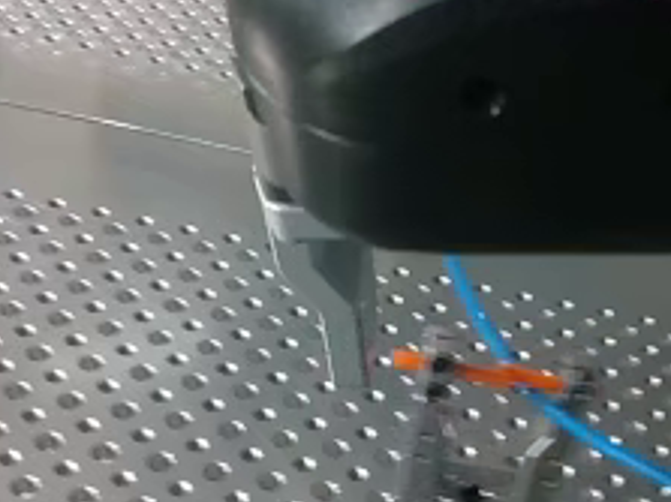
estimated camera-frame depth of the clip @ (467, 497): 19.5 cm
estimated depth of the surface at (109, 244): 42.9 cm
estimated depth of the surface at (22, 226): 43.4 cm
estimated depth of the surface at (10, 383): 36.4 cm
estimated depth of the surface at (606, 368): 39.3 cm
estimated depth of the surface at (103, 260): 42.5 cm
